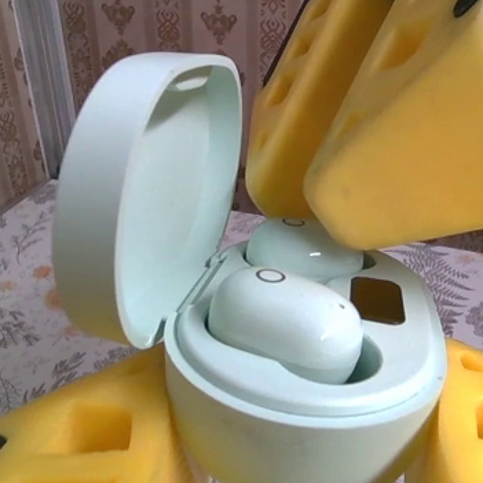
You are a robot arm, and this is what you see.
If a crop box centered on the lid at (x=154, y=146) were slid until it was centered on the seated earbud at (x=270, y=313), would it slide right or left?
right
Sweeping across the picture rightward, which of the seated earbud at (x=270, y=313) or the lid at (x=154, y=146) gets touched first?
the lid
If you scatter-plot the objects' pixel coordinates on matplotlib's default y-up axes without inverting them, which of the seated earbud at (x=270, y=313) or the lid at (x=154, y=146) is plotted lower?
the lid
